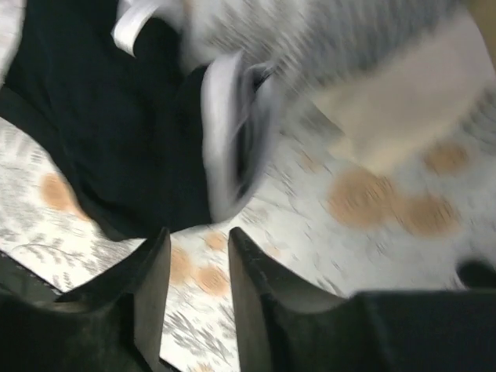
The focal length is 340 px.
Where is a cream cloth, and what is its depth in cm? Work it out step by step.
Pixel: (399, 107)
Opposite edges: (334, 143), (488, 55)
Apparent size = sqrt((488 - 334)**2 + (143 - 55)**2) = 177 px
Real size ~ 9.4 cm
Distance from the camera = focal length * real size / apparent size = 340 * 9.4 / 177 = 18.1 cm
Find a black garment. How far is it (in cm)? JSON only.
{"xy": [106, 105], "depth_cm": 28.6}
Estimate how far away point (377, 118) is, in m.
0.182
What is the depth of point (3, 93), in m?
0.339
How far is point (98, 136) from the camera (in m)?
0.289
